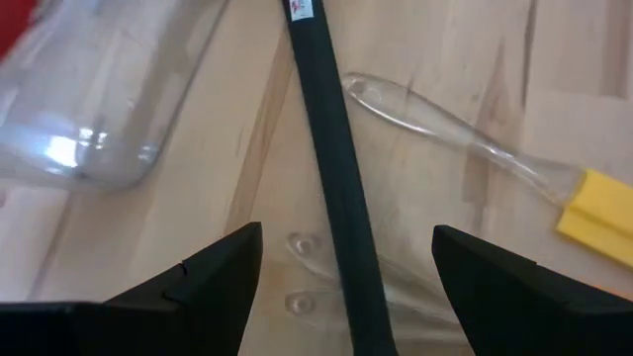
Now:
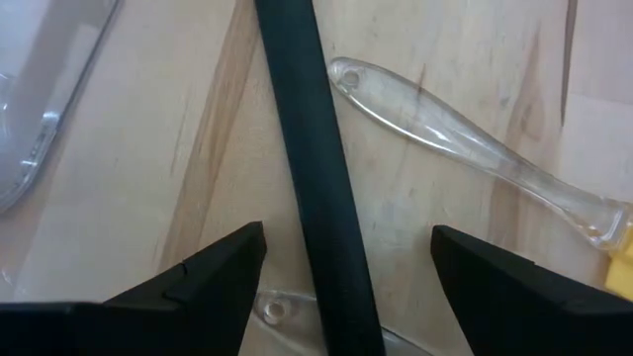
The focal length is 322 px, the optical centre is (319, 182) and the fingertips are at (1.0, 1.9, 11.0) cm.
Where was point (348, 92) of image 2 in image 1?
[356, 96]
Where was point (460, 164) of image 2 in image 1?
[441, 144]
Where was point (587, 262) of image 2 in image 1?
[547, 216]
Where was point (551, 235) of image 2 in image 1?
[515, 195]
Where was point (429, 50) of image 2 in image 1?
[416, 63]
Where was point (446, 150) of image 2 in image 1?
[430, 134]
